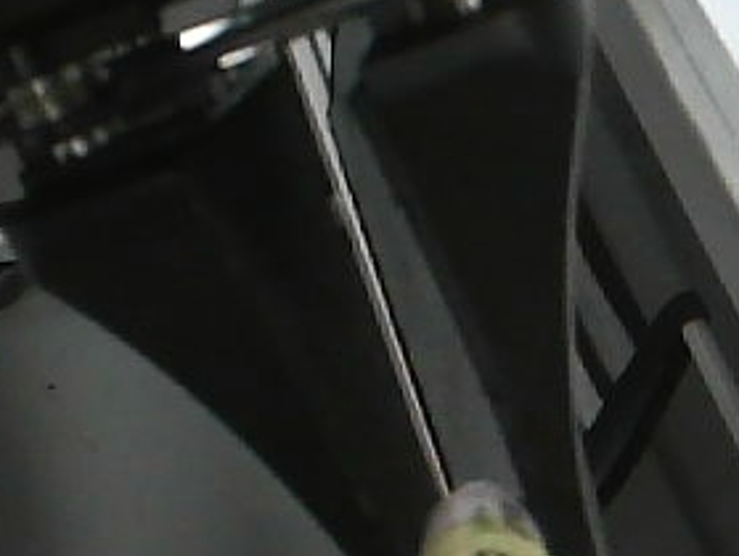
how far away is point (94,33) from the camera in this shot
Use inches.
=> I'd estimate 4.6 inches.
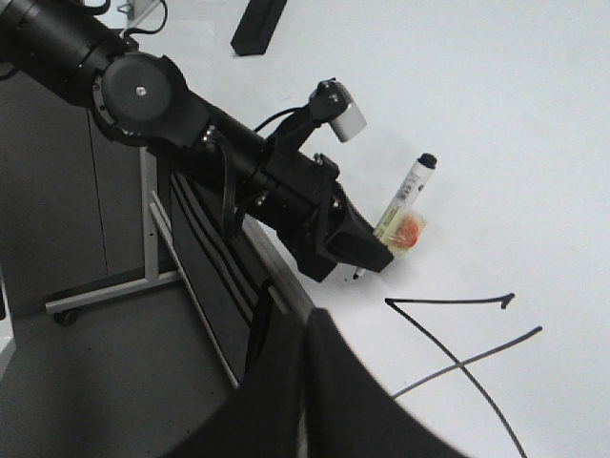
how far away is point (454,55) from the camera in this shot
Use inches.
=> I'd estimate 19.6 inches.
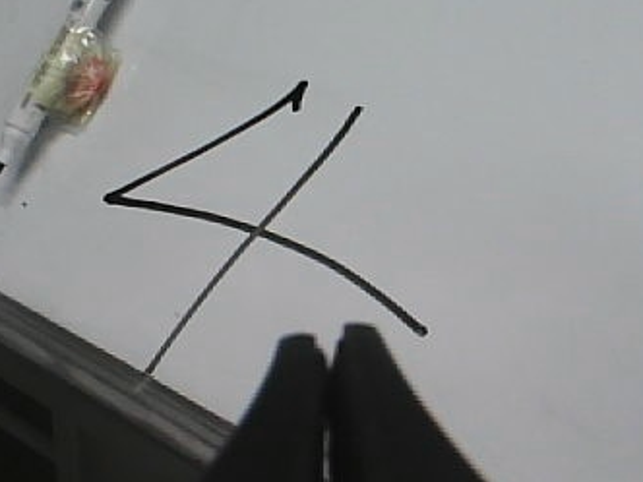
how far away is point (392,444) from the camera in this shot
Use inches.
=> I'd estimate 3.5 inches.
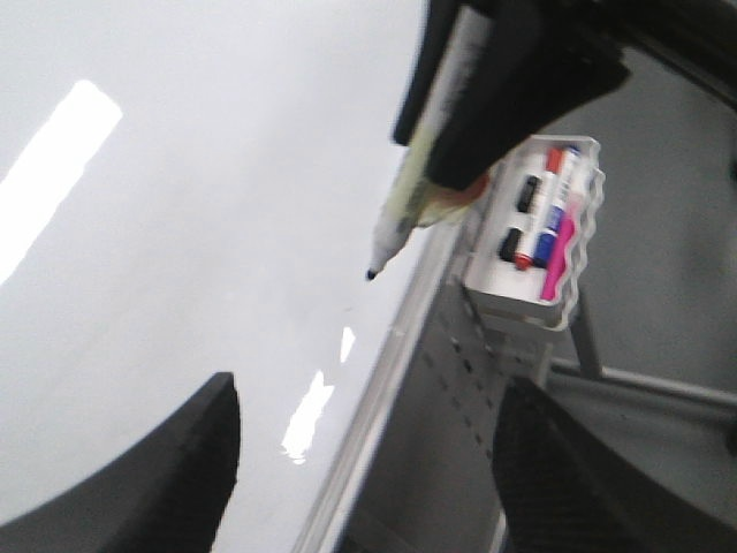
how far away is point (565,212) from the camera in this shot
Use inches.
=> I'd estimate 21.5 inches.
